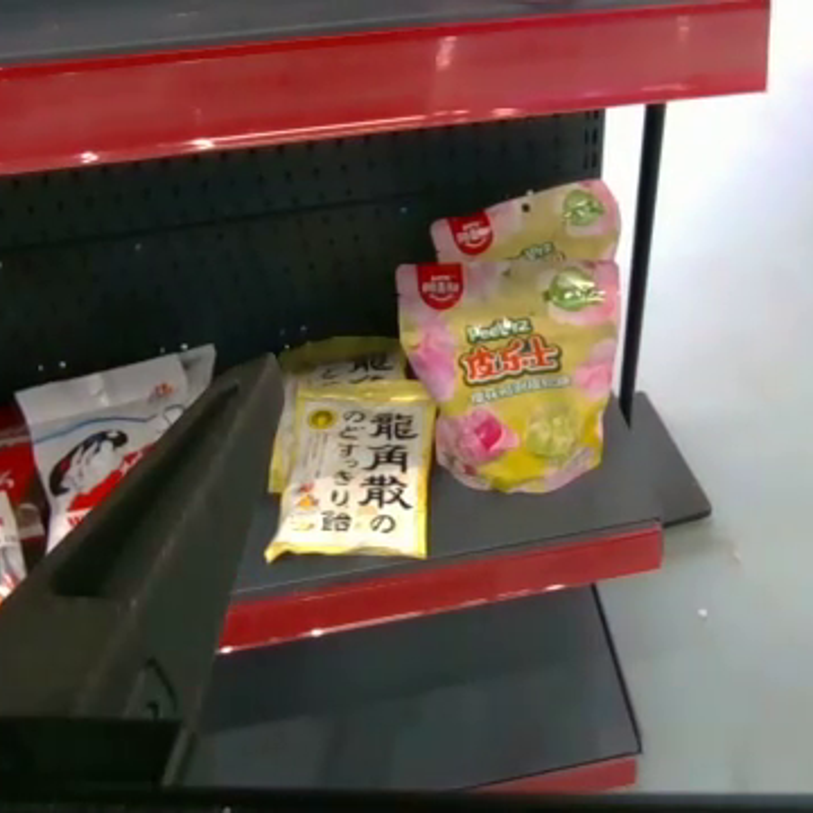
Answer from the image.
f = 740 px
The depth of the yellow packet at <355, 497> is 0.63 metres.
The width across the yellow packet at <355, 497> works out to 0.12 metres.
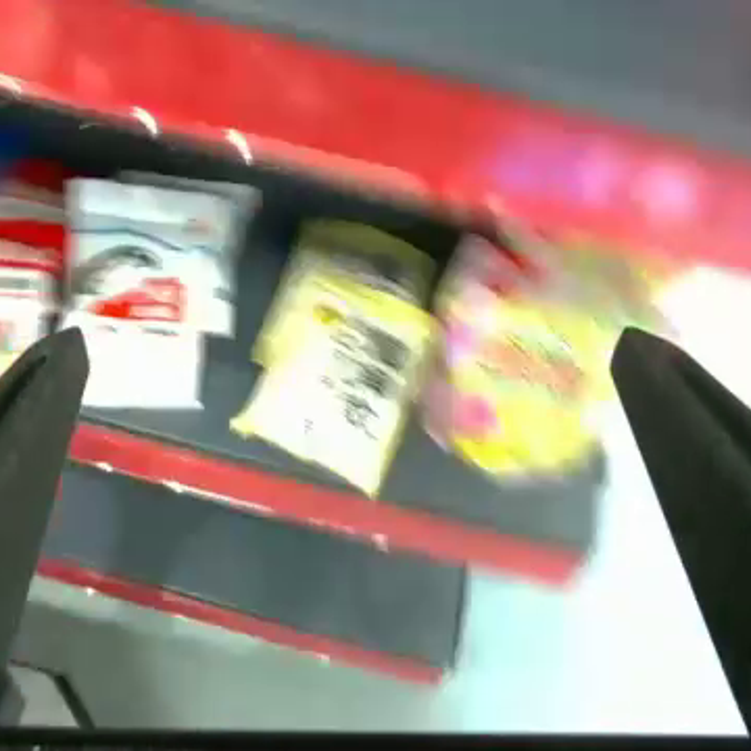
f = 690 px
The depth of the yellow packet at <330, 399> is 0.62 metres.
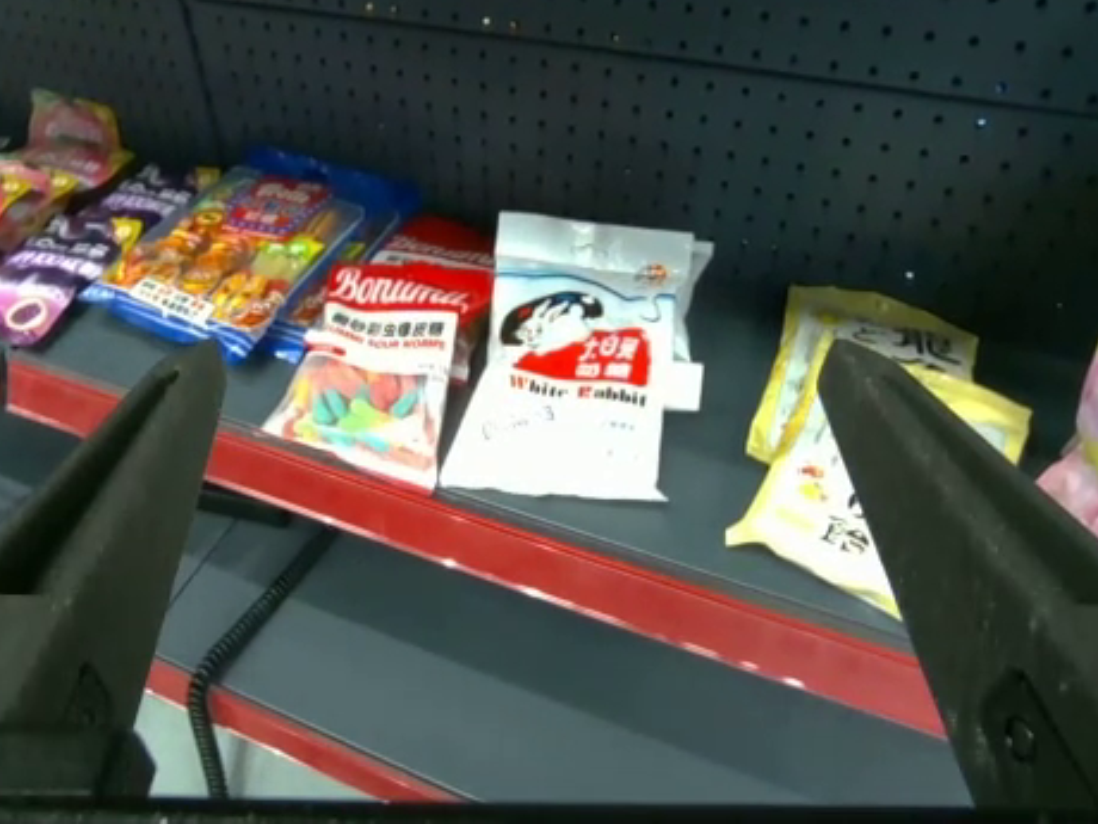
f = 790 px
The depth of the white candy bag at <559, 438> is 0.50 metres.
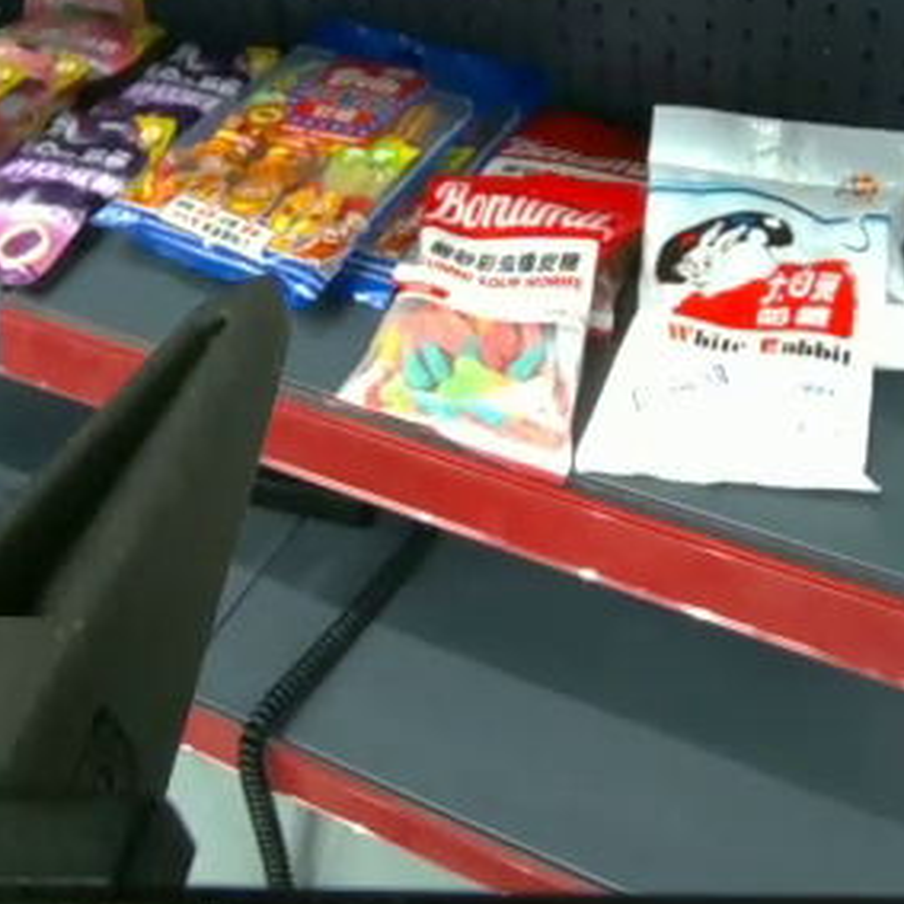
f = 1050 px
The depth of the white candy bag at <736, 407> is 0.50 metres.
